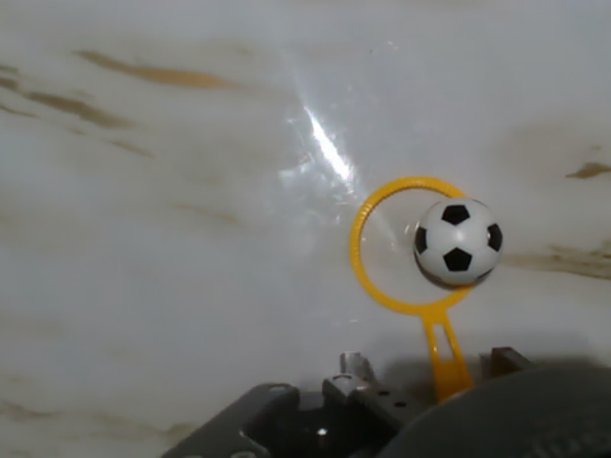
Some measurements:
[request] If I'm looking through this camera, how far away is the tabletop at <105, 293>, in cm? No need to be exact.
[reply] Around 26 cm
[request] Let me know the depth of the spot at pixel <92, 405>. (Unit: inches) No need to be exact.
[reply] Around 10 in
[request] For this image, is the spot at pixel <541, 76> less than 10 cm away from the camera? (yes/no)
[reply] No
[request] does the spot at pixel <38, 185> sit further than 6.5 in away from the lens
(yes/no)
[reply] Yes
